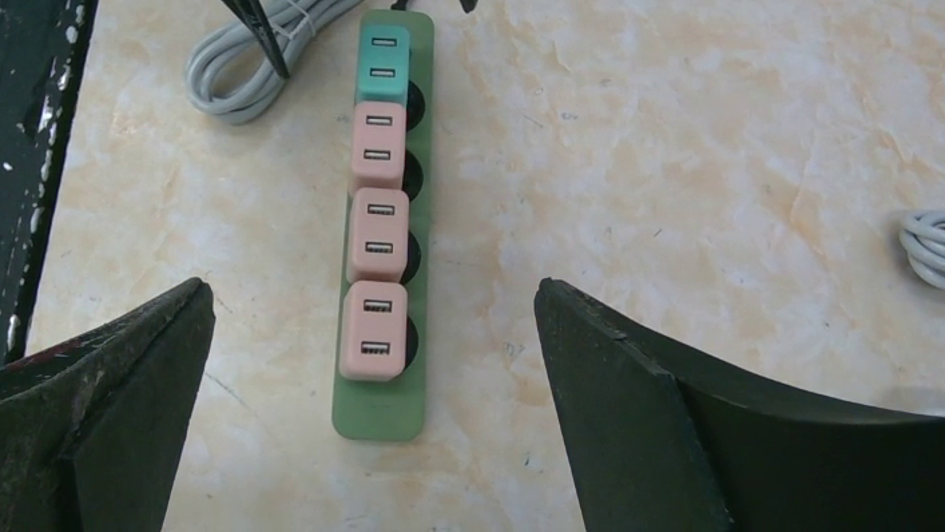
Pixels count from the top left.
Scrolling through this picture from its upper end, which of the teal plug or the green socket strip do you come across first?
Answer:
the teal plug
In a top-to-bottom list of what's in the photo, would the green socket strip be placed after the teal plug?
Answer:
yes
